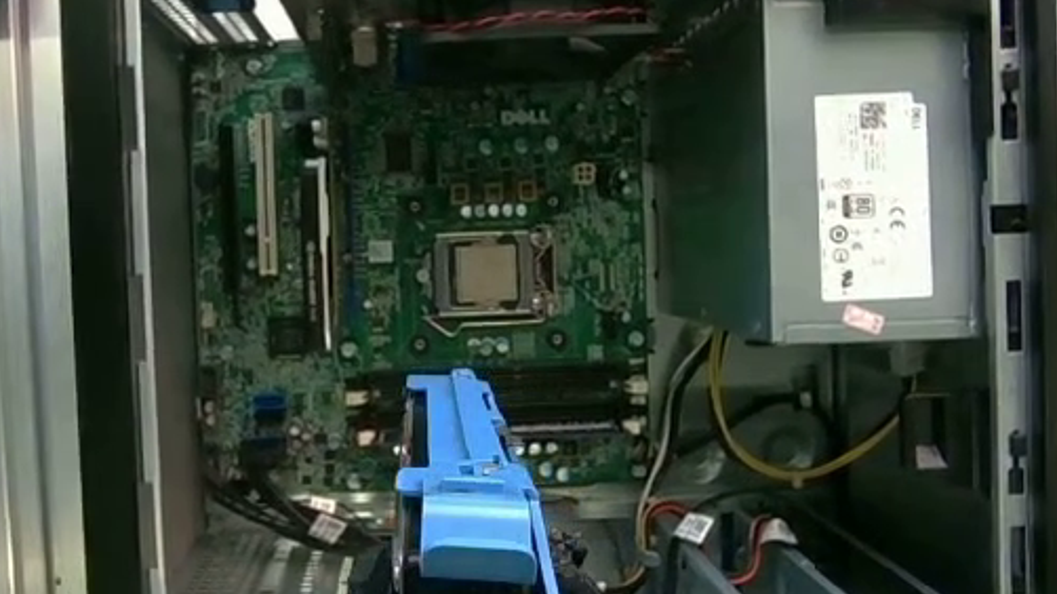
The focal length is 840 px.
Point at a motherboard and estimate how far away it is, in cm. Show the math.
Pixel: (394, 226)
Edge pixels: (196, 271), (643, 262)
Apparent size = √((643 - 196)² + (271 - 262)²) = 447 px
Actual size ≈ 24.2 cm
Depth = focal length · actual size / apparent size = 840 · 24.2 / 447 = 45.5 cm
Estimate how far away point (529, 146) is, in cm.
45.1
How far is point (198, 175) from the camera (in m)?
0.448
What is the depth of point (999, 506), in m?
0.307
